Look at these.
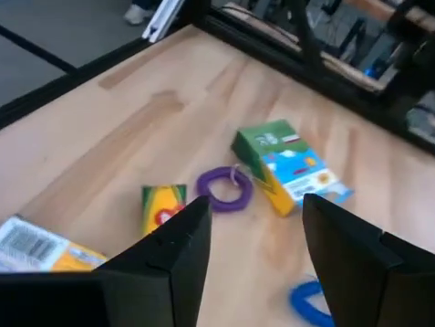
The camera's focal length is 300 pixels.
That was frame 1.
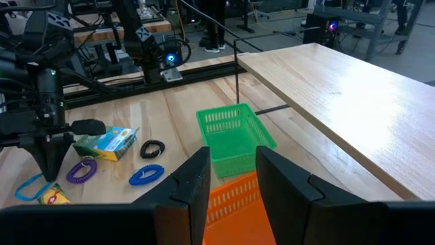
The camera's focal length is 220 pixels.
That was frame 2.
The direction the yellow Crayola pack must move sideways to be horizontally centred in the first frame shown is left.
